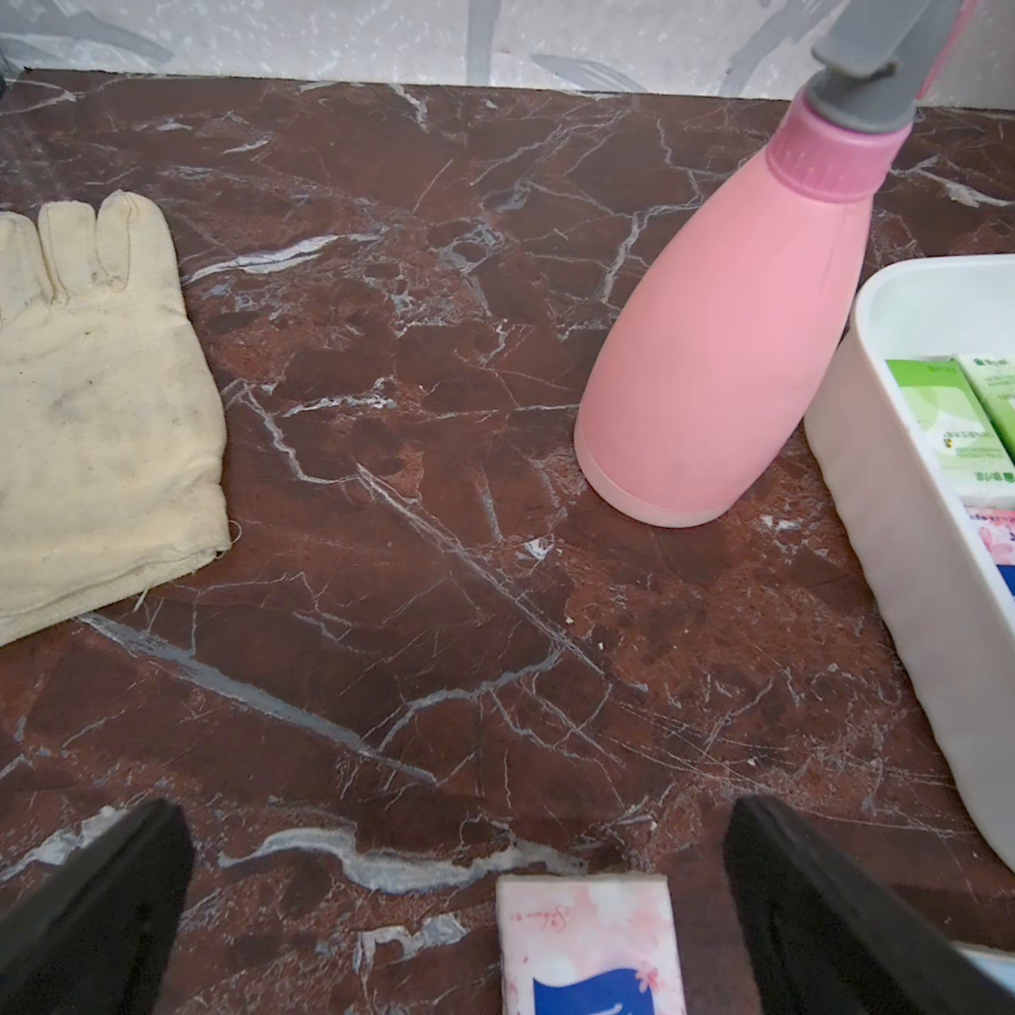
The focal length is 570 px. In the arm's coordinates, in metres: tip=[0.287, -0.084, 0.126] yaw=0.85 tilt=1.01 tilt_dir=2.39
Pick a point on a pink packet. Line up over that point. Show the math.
Pink packet: pixel (585, 932)
Where the gripper would land: (443, 846)
Gap right in the image ≈ 0.040 m
Gap up in the image ≈ -0.021 m
Image right, in the arm's axes = (cos(yaw), sin(yaw)) = (cos(0.85), sin(0.85)) = (0.660, 0.751)
Image up, in the arm's axes = (-sin(yaw), cos(yaw)) = (-0.751, 0.660)
Move = gap right × image right + gap up × image up = 0.040 × (0.660, 0.751) + (-0.021) × (-0.751, 0.660) = (0.042, 0.016) m
Goal = tip + move = (0.287, -0.084) + (0.042, 0.016) = (0.329, -0.068) m
Length of the move = √(0.042² + 0.016²) = 0.045 m
Lined up to begin with (within 0.02 m)? 0.045 ≥ 0.02, so no
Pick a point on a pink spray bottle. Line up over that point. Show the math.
Pink spray bottle: pixel (709, 371)
Where the gripper would land: (443, 846)
Gap right in the image ≈ 0.088 m
Gap up in the image ≈ 0.128 m
Image right, in the arm's axes = (cos(yaw), sin(yaw)) = (cos(0.85), sin(0.85)) = (0.660, 0.751)
Image up, in the arm's axes = (-sin(yaw), cos(yaw)) = (-0.751, 0.660)
Move = gap right × image right + gap up × image up = 0.088 × (0.660, 0.751) + 0.128 × (-0.751, 0.660) = (-0.038, 0.151) m
Goal = tip + move = (0.287, -0.084) + (-0.038, 0.151) = (0.249, 0.067) m
Length of the move = √((-0.038)² + 0.151²) = 0.156 m
Lined up to begin with (within 0.02 m)? 0.156 ≥ 0.02, so no
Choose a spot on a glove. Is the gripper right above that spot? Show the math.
Glove: pixel (60, 505)
Where the gripper would land: (443, 846)
Gap right in the image ≈ -0.168 m
Gap up in the image ≈ 0.123 m
Image right, in the arm's axes = (cos(yaw), sin(yaw)) = (cos(0.85), sin(0.85)) = (0.660, 0.751)
Image up, in the arm's axes = (-sin(yaw), cos(yaw)) = (-0.751, 0.660)
Move = gap right × image right + gap up × image up = -0.168 × (0.660, 0.751) + 0.123 × (-0.751, 0.660) = (-0.203, -0.045) m
Goal = tip + move = (0.287, -0.084) + (-0.203, -0.045) = (0.084, -0.129) m
Length of the move = √((-0.203)² + (-0.045)²) = 0.208 m
Lined up (within 0.02 m)? 0.208 ≥ 0.02, so no
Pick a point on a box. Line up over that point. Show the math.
Box: pixel (957, 431)
Where the gripper would land: (443, 846)
Gap right in the image ≈ 0.222 m
Gap up in the image ≈ 0.144 m
Image right, in the arm's axes = (cos(yaw), sin(yaw)) = (cos(0.85), sin(0.85)) = (0.660, 0.751)
Image up, in the arm's axes = (-sin(yaw), cos(yaw)) = (-0.751, 0.660)
Move = gap right × image right + gap up × image up = 0.222 × (0.660, 0.751) + 0.144 × (-0.751, 0.660) = (0.038, 0.262) m
Goal = tip + move = (0.287, -0.084) + (0.038, 0.262) = (0.325, 0.178) m
Length of the move = √(0.038² + 0.262²) = 0.265 m
Lined up to begin with (within 0.02 m)? 0.265 ≥ 0.02, so no
